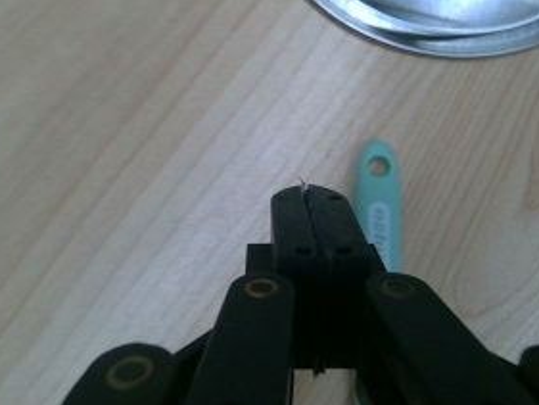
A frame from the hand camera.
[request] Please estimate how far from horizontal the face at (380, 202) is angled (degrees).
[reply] 7°.
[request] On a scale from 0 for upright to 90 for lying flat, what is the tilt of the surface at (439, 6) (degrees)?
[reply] 87°.
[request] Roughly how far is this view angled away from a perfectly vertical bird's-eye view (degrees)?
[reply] 8°.
